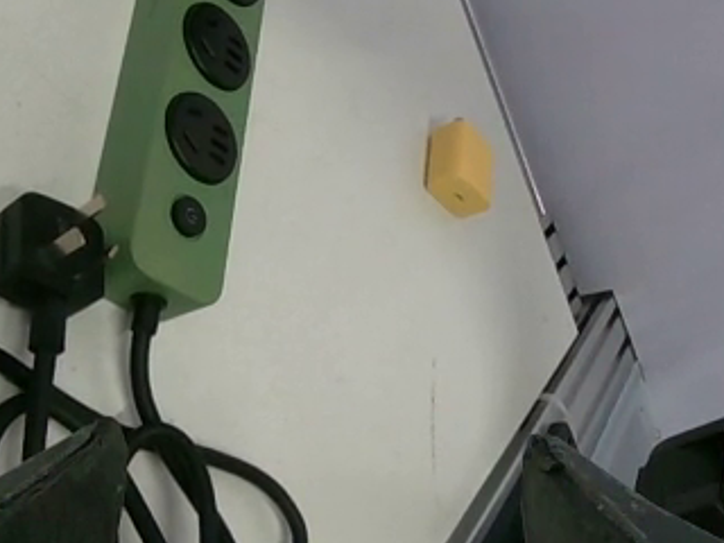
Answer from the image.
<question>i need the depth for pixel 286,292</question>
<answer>roughly 41.6 centimetres</answer>
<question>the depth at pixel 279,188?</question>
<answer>roughly 42.9 centimetres</answer>
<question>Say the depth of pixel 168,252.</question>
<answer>roughly 32.1 centimetres</answer>
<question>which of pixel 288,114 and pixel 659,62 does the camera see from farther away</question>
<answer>pixel 659,62</answer>
